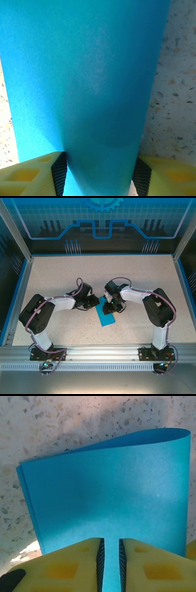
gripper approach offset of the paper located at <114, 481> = 1.3 centimeters
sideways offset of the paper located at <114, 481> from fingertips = 0.1 centimeters right
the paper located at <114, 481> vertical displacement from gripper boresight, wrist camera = 2.6 centimeters up
